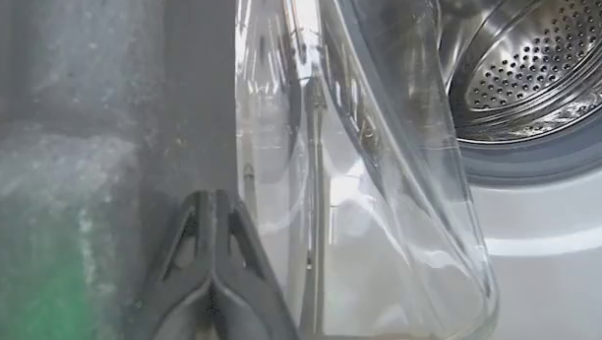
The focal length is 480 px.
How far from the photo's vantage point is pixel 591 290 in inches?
22.97

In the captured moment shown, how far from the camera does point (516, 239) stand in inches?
22.98

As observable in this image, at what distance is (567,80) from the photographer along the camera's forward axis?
0.552m

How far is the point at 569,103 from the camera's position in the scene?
0.555 m

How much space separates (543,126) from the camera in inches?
22.21

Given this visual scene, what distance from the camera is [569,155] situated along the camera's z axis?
539 millimetres

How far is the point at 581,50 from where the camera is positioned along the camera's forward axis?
0.542m
